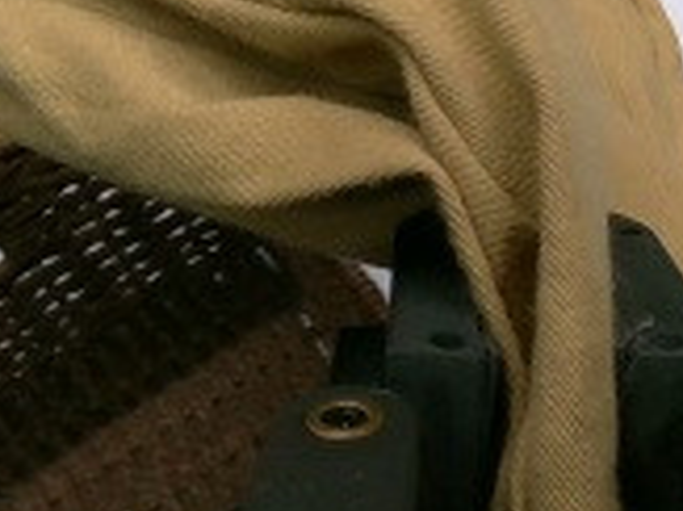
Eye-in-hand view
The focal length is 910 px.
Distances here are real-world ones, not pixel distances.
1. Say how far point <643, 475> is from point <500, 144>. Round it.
A straight line from point <643, 475> to point <500, 144> would be 0.04 m long.
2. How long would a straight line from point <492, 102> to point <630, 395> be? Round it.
The distance of point <492, 102> from point <630, 395> is about 0.03 m.
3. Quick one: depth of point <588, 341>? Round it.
From where the picture was taken, point <588, 341> is about 0.08 m away.
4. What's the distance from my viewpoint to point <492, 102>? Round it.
The camera depth at point <492, 102> is 0.09 m.
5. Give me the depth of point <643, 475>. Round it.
The camera depth at point <643, 475> is 0.08 m.
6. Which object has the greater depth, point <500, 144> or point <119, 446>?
Seen from the camera, of point <500, 144> and point <119, 446> the further one is point <119, 446>.
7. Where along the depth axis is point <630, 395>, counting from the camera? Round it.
Along the camera's viewing axis, point <630, 395> is 0.08 m out.
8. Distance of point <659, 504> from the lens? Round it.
The camera is separated from point <659, 504> by 0.08 m.
